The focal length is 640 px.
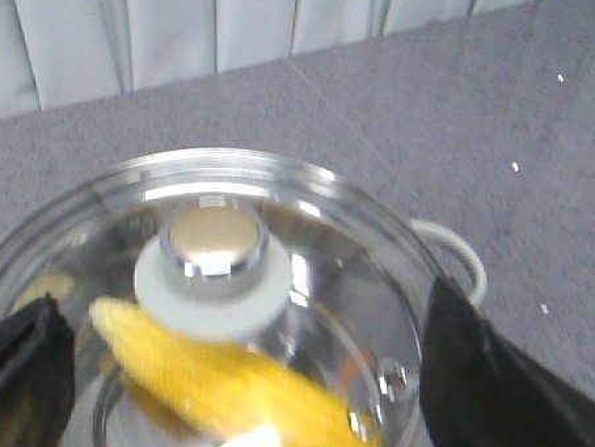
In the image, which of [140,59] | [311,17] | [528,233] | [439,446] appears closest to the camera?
[439,446]

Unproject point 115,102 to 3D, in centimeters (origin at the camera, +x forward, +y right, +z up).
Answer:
(64.9, -18.6, 12.4)

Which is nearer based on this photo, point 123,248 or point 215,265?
point 215,265

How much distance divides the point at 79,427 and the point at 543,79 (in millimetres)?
620

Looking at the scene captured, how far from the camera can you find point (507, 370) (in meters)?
0.090

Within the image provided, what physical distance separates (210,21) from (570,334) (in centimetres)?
45.1

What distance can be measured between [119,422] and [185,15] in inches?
17.15

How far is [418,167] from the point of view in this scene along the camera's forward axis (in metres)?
0.611

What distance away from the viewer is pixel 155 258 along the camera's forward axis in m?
0.284

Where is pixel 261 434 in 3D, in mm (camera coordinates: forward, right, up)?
(316, -18, -102)

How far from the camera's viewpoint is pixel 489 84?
72.5cm

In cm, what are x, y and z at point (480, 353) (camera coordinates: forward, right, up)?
(9.6, 2.7, -1.9)

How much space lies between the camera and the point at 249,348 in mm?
352

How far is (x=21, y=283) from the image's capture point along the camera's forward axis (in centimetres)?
31.5

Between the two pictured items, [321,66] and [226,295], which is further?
[321,66]

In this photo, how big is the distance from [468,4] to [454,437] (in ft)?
2.689

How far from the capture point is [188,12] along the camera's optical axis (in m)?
0.643

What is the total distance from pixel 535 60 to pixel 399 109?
206mm

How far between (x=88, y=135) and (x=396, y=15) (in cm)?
40.1

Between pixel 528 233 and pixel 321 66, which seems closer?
pixel 528 233

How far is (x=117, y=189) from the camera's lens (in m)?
0.364

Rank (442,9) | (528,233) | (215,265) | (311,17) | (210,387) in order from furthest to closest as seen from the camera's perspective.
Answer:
(442,9) > (311,17) > (528,233) > (210,387) > (215,265)

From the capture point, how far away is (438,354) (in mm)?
108
